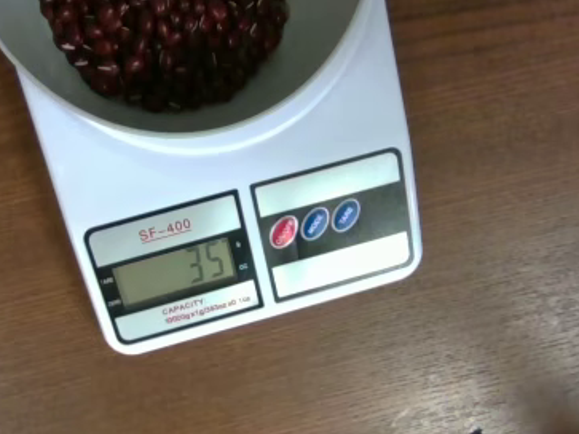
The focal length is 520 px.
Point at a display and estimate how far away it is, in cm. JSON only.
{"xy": [192, 267], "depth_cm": 22.9}
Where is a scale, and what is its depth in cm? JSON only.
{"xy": [241, 224], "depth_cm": 22.6}
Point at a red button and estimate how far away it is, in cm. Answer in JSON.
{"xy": [284, 232], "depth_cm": 23.0}
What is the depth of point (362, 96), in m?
0.219
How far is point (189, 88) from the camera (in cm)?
18.8
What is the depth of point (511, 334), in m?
0.272
